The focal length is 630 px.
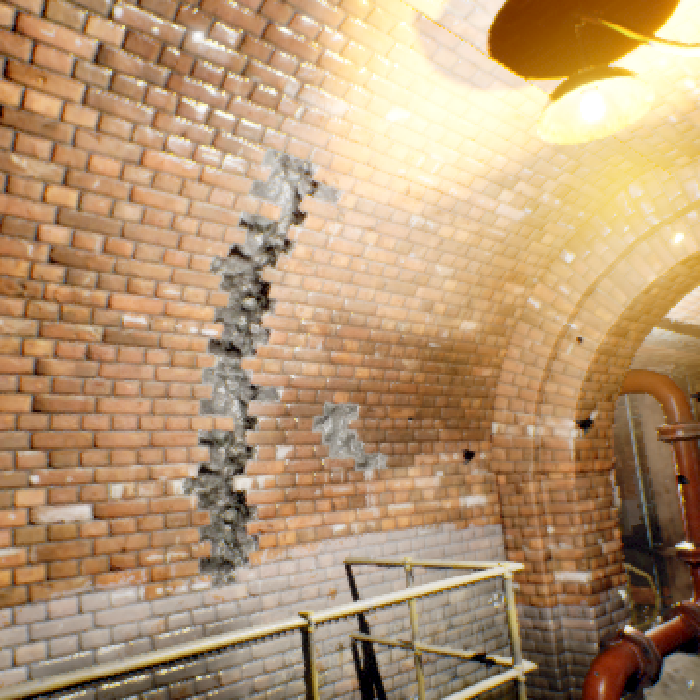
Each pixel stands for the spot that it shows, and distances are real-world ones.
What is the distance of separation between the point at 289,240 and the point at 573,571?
3589mm

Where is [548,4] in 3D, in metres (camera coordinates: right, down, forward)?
(0.88, -1.52, 2.95)

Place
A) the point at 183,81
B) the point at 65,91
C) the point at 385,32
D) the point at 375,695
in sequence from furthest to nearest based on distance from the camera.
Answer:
the point at 375,695 > the point at 385,32 > the point at 183,81 > the point at 65,91

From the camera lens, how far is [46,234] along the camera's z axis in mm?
2943

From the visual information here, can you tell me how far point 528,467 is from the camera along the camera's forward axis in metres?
5.33

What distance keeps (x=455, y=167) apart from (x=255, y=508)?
2487 mm

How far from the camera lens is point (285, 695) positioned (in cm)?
373

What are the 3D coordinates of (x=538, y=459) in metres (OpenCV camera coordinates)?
(1.61, 0.96, 5.37)

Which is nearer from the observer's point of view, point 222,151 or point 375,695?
point 222,151

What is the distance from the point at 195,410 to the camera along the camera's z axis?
3.65m

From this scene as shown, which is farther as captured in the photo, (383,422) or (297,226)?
(383,422)

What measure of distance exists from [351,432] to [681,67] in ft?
9.48

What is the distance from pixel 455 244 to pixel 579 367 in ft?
5.23

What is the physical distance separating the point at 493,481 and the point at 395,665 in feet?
6.13

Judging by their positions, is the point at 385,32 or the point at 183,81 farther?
the point at 385,32

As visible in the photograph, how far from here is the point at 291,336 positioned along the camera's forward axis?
13.2ft

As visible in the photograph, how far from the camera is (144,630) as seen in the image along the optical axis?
325 cm

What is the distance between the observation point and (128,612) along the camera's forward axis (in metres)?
3.22

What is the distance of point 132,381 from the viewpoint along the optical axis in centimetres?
339

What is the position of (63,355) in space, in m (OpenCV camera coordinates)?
(-1.45, 0.04, 3.14)

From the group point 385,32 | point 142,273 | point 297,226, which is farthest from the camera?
point 297,226

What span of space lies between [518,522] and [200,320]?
335 centimetres

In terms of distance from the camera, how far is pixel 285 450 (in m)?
4.07
